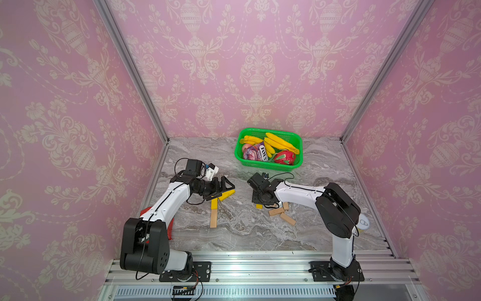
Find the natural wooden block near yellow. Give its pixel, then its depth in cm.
(213, 212), 90.6 cm
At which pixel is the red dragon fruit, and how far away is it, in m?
(285, 157), 1.016 m
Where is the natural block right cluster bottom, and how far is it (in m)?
(284, 216), 0.894 m
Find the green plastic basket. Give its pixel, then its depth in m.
(296, 139), 1.125 m
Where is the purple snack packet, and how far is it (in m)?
(256, 151), 1.062 m
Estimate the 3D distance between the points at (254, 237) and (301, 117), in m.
0.736
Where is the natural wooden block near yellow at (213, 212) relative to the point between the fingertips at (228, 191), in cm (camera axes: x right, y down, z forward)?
-7.7, 11.6, 6.8
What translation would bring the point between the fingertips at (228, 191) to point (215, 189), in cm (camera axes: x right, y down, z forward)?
-4.1, -2.6, -9.7
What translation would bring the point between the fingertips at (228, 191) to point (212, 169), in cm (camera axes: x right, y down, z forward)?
-6.6, -10.1, -2.6
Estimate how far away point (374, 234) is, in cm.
84.6
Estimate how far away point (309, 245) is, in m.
0.822
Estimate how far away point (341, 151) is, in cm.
117.3
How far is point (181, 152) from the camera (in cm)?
115.7
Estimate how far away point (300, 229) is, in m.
0.864
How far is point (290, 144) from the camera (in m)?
1.113
